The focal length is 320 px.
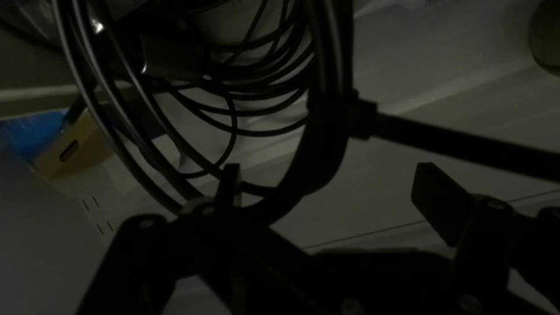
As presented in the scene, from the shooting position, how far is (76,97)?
0.214 m

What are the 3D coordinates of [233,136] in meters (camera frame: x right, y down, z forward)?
(-0.046, -0.021, 0.309)

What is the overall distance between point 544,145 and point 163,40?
0.321 m

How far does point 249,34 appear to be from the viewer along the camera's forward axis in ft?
0.884

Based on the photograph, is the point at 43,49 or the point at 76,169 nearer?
the point at 43,49

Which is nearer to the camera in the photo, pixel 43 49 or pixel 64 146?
pixel 43 49

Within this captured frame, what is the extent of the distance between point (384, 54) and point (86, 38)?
8.54 inches

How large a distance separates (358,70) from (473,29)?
0.090 metres

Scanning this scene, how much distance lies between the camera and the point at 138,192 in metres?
0.388

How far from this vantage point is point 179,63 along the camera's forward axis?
9.65 inches

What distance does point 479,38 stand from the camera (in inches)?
9.83

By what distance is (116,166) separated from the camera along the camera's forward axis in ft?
1.229

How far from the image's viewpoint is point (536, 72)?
25.3 cm

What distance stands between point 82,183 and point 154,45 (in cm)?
25.8

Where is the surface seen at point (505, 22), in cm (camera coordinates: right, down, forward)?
(16.8, -10.2, 24.2)

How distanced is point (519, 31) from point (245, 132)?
235mm

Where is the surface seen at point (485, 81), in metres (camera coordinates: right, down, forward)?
(0.166, -0.063, 0.262)

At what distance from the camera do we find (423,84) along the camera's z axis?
27.2 cm

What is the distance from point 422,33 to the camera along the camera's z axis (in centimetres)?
25.7

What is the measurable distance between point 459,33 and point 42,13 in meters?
0.294
